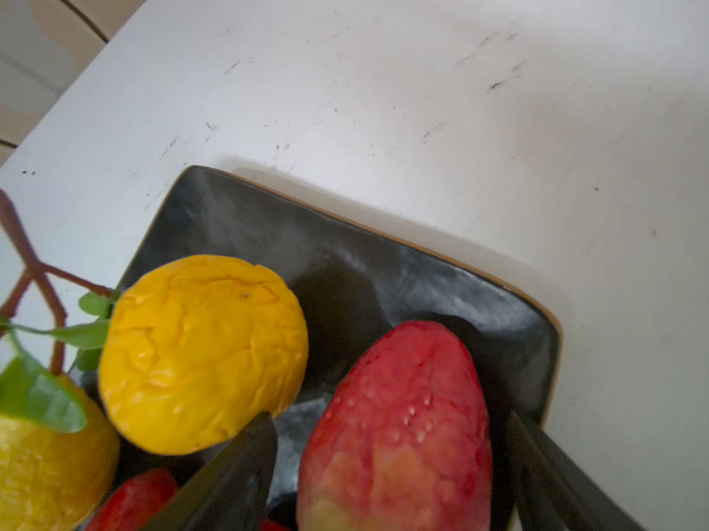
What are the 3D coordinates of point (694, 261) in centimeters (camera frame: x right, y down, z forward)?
(13.3, -0.1, 10.2)

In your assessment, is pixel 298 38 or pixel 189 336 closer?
pixel 189 336

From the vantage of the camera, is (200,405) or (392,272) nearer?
(200,405)

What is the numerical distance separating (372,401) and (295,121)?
164mm

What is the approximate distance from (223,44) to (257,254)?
17.5 cm

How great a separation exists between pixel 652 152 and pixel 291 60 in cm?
21.0

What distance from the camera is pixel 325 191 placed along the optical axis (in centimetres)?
16.8

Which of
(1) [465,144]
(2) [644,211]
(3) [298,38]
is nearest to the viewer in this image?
(2) [644,211]

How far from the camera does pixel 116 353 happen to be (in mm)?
96

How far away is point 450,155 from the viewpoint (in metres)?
0.148

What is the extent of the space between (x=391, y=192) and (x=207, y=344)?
4.09 inches

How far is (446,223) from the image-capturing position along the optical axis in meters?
0.140

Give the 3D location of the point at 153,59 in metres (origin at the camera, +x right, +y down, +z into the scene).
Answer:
(-0.159, -0.155, 0.257)

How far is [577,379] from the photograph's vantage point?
10.7 cm

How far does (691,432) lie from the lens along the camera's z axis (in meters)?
0.092

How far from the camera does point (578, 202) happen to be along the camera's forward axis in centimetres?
12.1

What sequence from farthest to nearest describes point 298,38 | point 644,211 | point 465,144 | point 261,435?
point 298,38, point 465,144, point 644,211, point 261,435

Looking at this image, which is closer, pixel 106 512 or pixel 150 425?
pixel 150 425

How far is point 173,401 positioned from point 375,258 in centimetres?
8.0

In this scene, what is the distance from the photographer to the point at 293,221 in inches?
5.85

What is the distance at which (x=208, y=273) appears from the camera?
4.23 inches

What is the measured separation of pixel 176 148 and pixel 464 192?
0.648 ft

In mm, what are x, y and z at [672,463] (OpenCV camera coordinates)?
(110, 65, 92)
